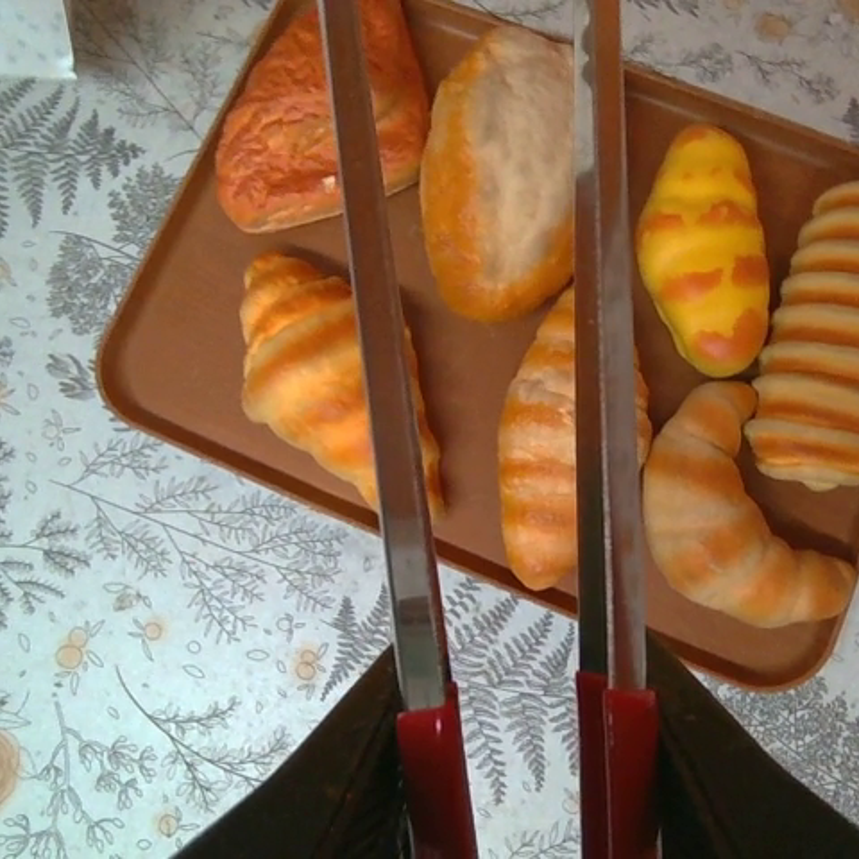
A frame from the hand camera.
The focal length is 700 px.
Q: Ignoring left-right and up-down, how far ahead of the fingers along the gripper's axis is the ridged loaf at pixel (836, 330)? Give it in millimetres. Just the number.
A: 223
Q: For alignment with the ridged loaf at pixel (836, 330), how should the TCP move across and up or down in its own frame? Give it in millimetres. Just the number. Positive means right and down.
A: 142, 24
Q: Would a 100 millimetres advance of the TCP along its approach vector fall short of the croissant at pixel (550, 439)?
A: Yes
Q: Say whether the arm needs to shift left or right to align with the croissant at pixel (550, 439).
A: right
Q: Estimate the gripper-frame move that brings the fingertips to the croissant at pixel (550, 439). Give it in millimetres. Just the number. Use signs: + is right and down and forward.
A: 15, 62, 190
